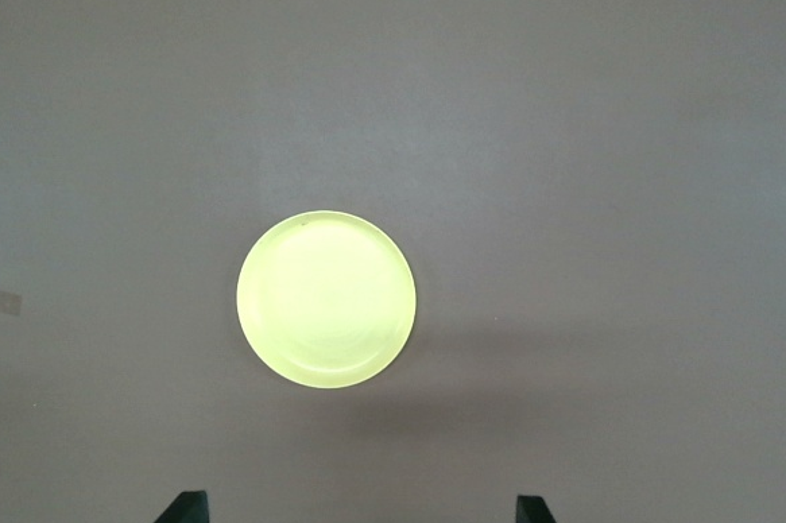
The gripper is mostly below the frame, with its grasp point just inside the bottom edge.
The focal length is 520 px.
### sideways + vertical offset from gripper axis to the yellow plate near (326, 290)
Shift 0.064 m to the left and 0.041 m up.

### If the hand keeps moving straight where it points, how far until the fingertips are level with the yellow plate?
Estimated 0.397 m.

